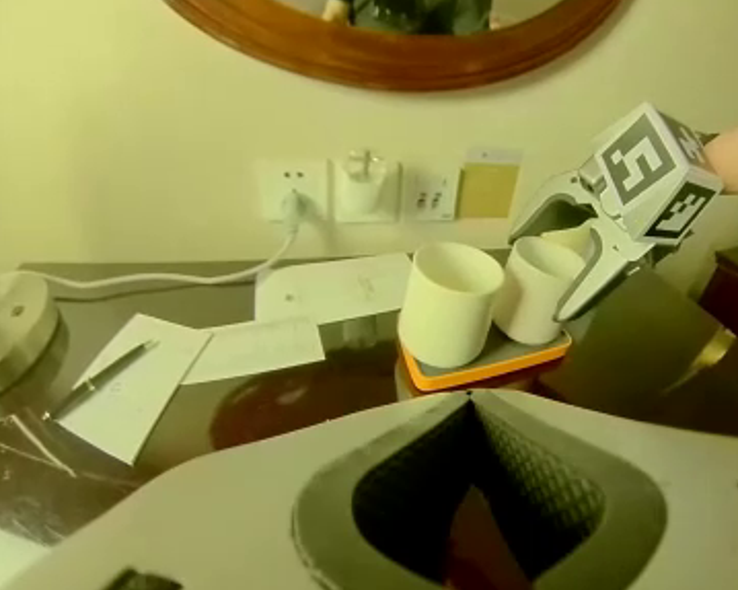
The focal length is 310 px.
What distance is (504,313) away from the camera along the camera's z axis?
299 mm

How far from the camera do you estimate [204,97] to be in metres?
0.333

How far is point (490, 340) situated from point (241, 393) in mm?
246

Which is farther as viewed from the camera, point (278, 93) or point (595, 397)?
point (278, 93)

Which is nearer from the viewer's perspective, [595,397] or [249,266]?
[595,397]

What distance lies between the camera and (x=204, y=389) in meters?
0.292

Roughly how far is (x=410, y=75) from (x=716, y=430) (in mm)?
547

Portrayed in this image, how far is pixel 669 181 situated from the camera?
12.6 centimetres

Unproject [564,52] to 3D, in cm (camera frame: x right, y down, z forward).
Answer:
(25.8, -34.2, 29.4)

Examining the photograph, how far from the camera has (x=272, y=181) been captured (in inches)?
15.89

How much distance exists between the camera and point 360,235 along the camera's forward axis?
0.466 meters

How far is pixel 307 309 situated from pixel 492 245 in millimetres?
328

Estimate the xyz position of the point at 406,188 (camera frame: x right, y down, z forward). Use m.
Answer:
(0.049, -0.152, 0.428)

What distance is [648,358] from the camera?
28.9cm

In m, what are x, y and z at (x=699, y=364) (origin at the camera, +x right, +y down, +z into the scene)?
(0.414, 0.118, 0.263)

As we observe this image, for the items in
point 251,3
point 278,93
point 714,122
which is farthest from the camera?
point 714,122

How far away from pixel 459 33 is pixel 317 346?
0.406 m

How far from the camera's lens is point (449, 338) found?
0.262 m

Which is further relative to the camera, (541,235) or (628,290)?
(628,290)

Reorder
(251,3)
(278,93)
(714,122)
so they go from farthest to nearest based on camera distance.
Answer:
(714,122), (278,93), (251,3)

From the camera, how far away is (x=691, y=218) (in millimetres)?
145

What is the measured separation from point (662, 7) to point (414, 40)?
0.505 metres

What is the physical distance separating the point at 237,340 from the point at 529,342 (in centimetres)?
30.4
